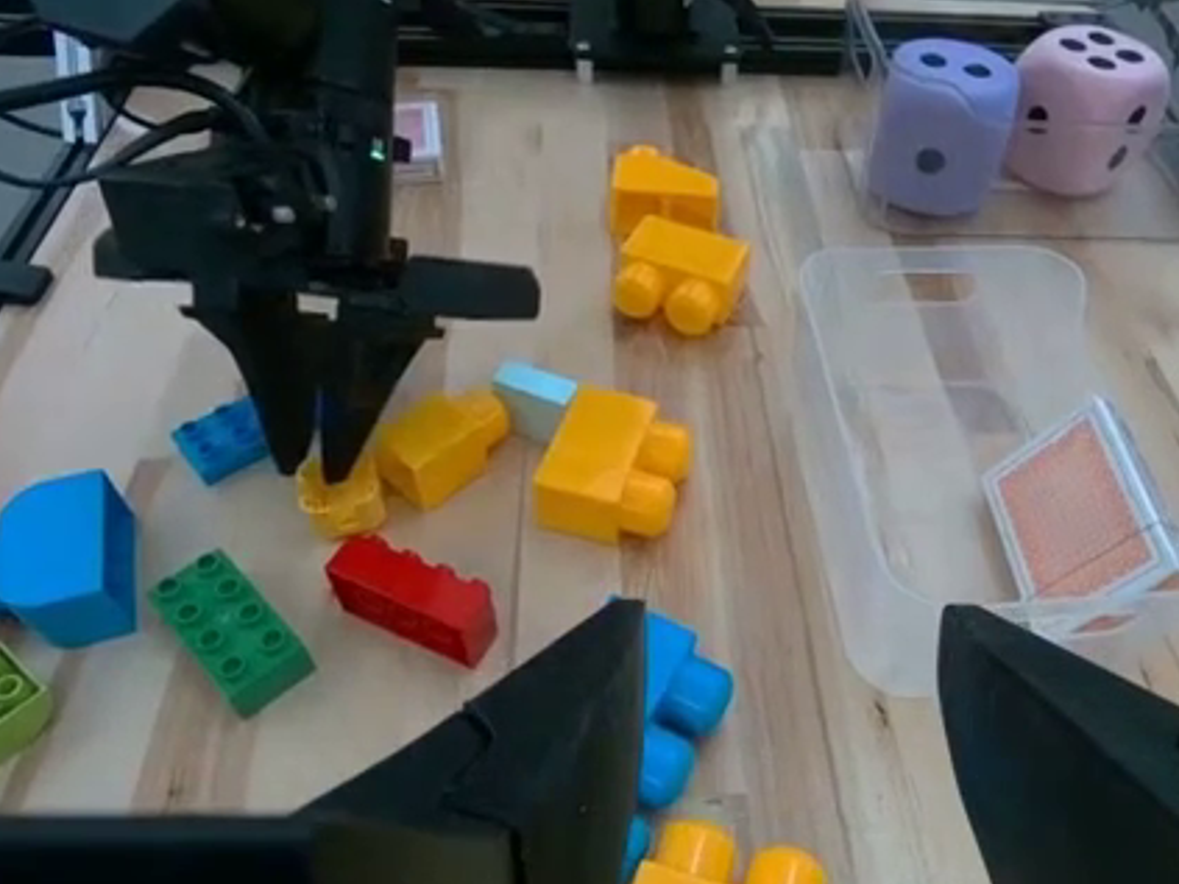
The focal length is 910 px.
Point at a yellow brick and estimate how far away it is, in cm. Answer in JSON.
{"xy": [436, 447], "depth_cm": 39.7}
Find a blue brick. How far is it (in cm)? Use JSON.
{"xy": [51, 575], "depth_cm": 34.1}
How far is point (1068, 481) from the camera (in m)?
0.390
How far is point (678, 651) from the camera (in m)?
0.344
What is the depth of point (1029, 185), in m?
0.610
